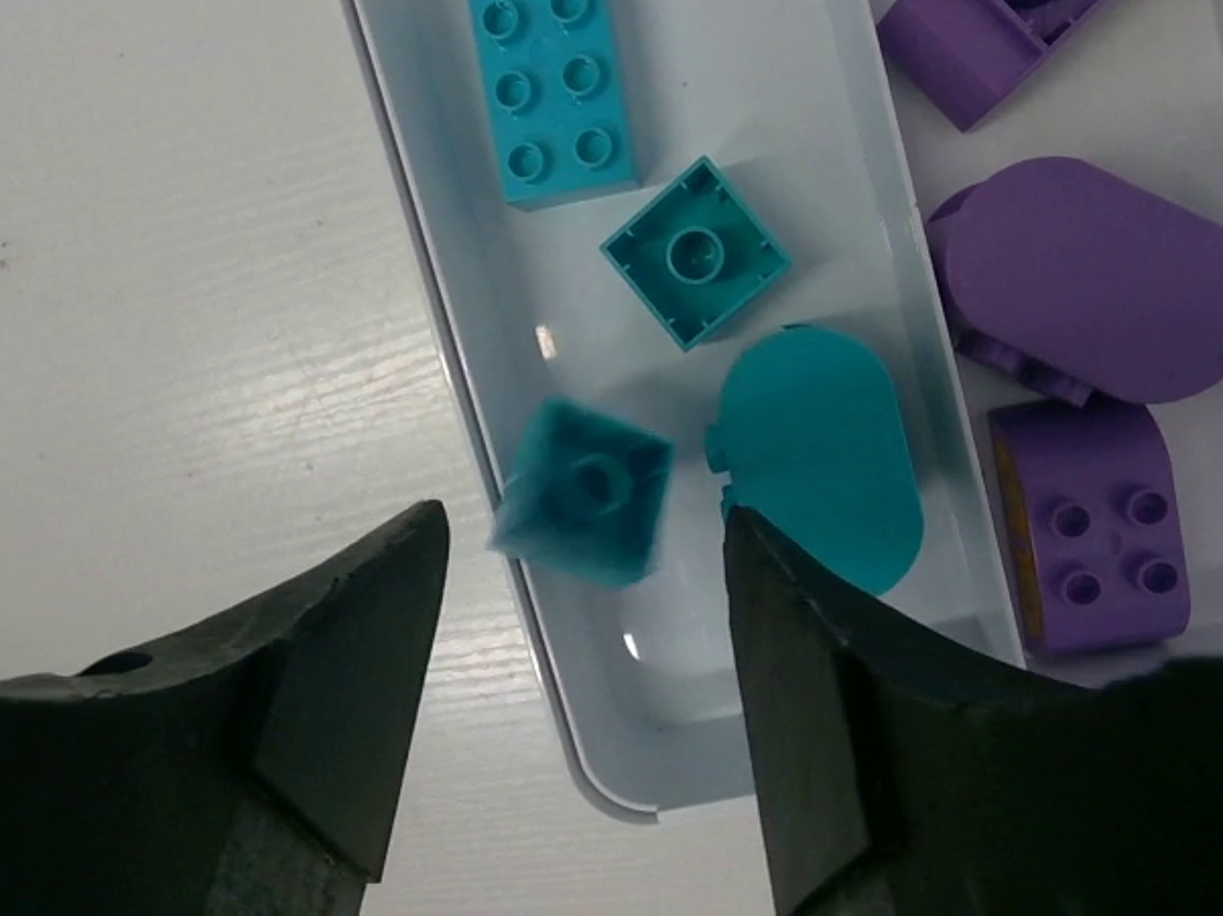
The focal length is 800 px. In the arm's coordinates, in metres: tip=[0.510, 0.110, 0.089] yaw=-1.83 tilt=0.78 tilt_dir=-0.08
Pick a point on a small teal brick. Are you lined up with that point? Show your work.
Small teal brick: at (588, 492)
Where the gripper would land, going straight down: (592, 514)
Gap right in the picture: about -0.001 m
Gap up in the picture: about 0.004 m
Picture right, in the arm's axes = (cos(yaw), sin(yaw)) = (cos(-1.83), sin(-1.83)) = (-0.256, -0.967)
Picture up, in the arm's axes = (-sin(yaw), cos(yaw)) = (0.967, -0.256)
Move = gap right * picture right + gap up * picture up = -0.001 * (-0.256, -0.967) + 0.004 * (0.967, -0.256) = (0.004, 0.000) m
Goal = tip + move = (0.510, 0.110) + (0.004, 0.000) = (0.514, 0.110) m
Distance to move = sqrt(0.004^2 + 0.000^2) = 0.004 m
Lined up (within 0.02 m)? 0.004 < 0.02, so yes
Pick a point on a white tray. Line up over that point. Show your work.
White tray: at (634, 784)
Where the gripper would land, going straight down: (592, 514)
Gap right in the picture: about 0.003 m
Gap up in the picture: about -0.075 m
Picture right, in the arm's axes = (cos(yaw), sin(yaw)) = (cos(-1.83), sin(-1.83)) = (-0.256, -0.967)
Picture up, in the arm's axes = (-sin(yaw), cos(yaw)) = (0.967, -0.256)
Move = gap right * picture right + gap up * picture up = 0.003 * (-0.256, -0.967) + (-0.075) * (0.967, -0.256) = (-0.073, 0.016) m
Goal = tip + move = (0.510, 0.110) + (-0.073, 0.016) = (0.437, 0.126) m
Distance to move = sqrt((-0.073)^2 + 0.016^2) = 0.075 m
Already lined up (within 0.02 m)? 0.075 >= 0.02, so no
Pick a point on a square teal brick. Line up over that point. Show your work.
Square teal brick: at (697, 250)
Where the gripper would land, going straight down: (592, 514)
Gap right in the picture: about 0.016 m
Gap up in the picture: about 0.055 m
Picture right, in the arm's axes = (cos(yaw), sin(yaw)) = (cos(-1.83), sin(-1.83)) = (-0.256, -0.967)
Picture up, in the arm's axes = (-sin(yaw), cos(yaw)) = (0.967, -0.256)
Move = gap right * picture right + gap up * picture up = 0.016 * (-0.256, -0.967) + 0.055 * (0.967, -0.256) = (0.049, -0.030) m
Goal = tip + move = (0.510, 0.110) + (0.049, -0.030) = (0.559, 0.080) m
Distance to move = sqrt(0.049^2 + (-0.030)^2) = 0.057 m
Already lined up (within 0.02 m)? 0.057 >= 0.02, so no
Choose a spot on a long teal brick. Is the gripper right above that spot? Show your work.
Long teal brick: at (547, 63)
Where the gripper would land, going straight down: (592, 514)
Gap right in the picture: about -0.017 m
Gap up in the picture: about 0.097 m
Picture right, in the arm's axes = (cos(yaw), sin(yaw)) = (cos(-1.83), sin(-1.83)) = (-0.256, -0.967)
Picture up, in the arm's axes = (-sin(yaw), cos(yaw)) = (0.967, -0.256)
Move = gap right * picture right + gap up * picture up = -0.017 * (-0.256, -0.967) + 0.097 * (0.967, -0.256) = (0.098, -0.008) m
Goal = tip + move = (0.510, 0.110) + (0.098, -0.008) = (0.608, 0.102) m
Distance to move = sqrt(0.098^2 + (-0.008)^2) = 0.098 m
Lined up (within 0.02 m)? 0.098 >= 0.02, so no
